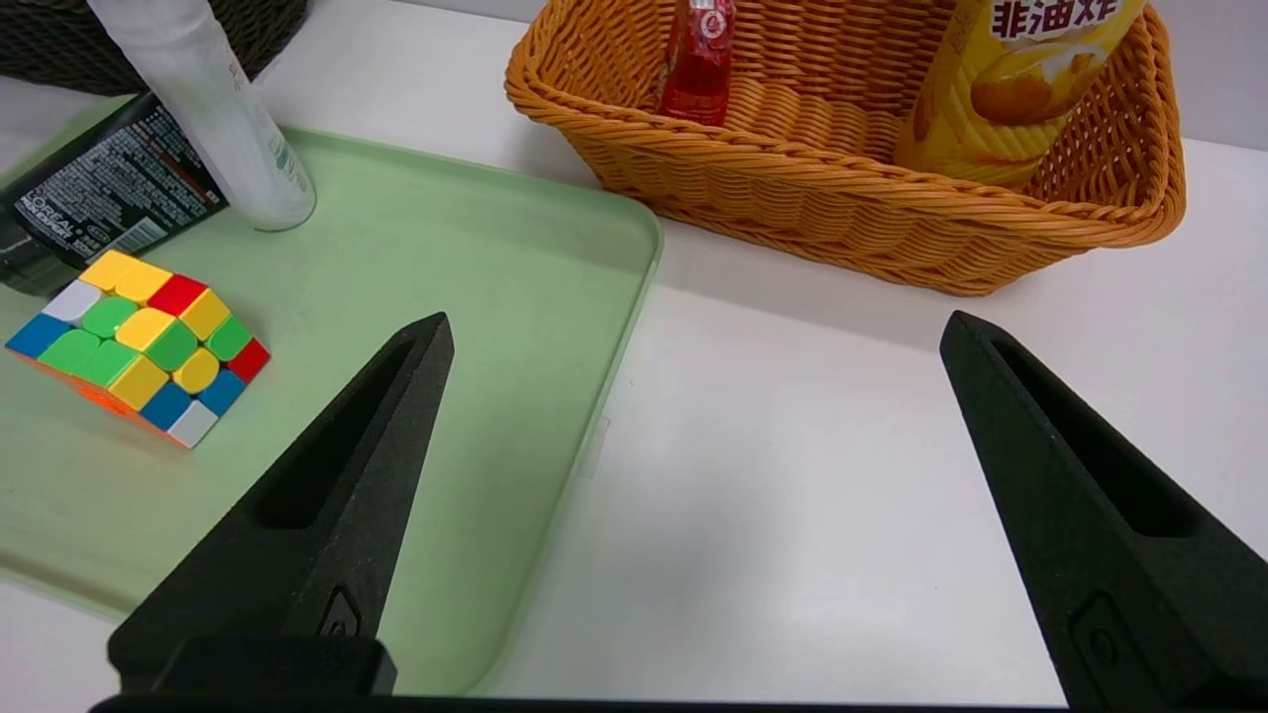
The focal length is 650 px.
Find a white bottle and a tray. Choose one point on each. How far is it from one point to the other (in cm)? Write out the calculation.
White bottle: pixel (169, 38), depth ≈ 26.3 cm
Tray: pixel (438, 234), depth ≈ 36.6 cm
Gap in the image plane ≈ 10.0 cm
Depth gap = 36.6 − 26.3 = 10.3 cm
Distance = √(gap in the image plane² + depth gap²) = √(10.0² + 10.3²) = 14.4 cm
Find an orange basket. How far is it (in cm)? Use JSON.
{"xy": [781, 179], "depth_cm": 27.9}
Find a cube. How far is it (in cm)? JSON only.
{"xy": [139, 338], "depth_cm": 25.2}
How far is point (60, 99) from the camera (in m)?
0.447
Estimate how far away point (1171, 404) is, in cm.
31.2
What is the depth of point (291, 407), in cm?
30.5
